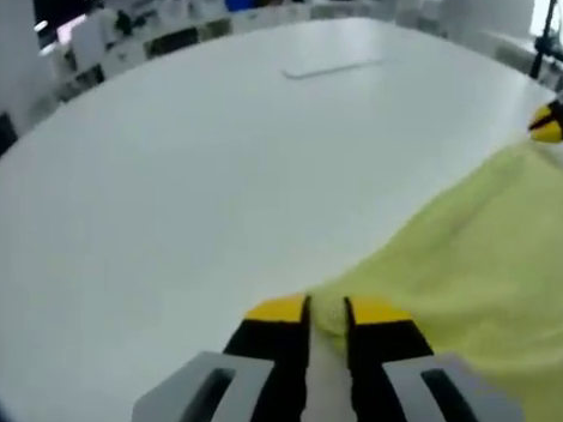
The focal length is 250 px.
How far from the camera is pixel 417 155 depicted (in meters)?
0.227

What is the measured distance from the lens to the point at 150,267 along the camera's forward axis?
179 mm

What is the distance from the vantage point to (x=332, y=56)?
0.460 meters

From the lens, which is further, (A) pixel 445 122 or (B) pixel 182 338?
(A) pixel 445 122

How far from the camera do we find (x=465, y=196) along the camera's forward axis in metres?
0.173

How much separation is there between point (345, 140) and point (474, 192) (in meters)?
0.141

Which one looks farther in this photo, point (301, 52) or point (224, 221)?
point (301, 52)

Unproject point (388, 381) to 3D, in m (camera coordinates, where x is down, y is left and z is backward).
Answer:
(0.047, -0.026, -0.053)

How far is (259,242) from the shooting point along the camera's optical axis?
18.5 cm

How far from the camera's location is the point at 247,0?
5.515 ft

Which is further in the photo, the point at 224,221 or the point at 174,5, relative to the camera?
the point at 174,5

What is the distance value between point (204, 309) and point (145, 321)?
0.049 meters

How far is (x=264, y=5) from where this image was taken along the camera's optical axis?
1728 millimetres

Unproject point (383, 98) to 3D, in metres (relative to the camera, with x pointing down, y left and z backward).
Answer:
(-0.158, -0.141, -0.313)

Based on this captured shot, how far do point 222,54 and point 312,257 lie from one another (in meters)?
0.613

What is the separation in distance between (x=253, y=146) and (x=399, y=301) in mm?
204

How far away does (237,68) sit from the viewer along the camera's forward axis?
454 mm

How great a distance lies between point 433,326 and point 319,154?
0.605 feet

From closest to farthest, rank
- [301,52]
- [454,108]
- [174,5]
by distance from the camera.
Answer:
[454,108] → [301,52] → [174,5]

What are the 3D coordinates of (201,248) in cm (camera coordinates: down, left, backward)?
(2.9, 6.1, -18.7)

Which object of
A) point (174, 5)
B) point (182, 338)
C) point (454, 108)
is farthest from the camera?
point (174, 5)

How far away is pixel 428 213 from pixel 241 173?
168 mm

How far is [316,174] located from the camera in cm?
22.5
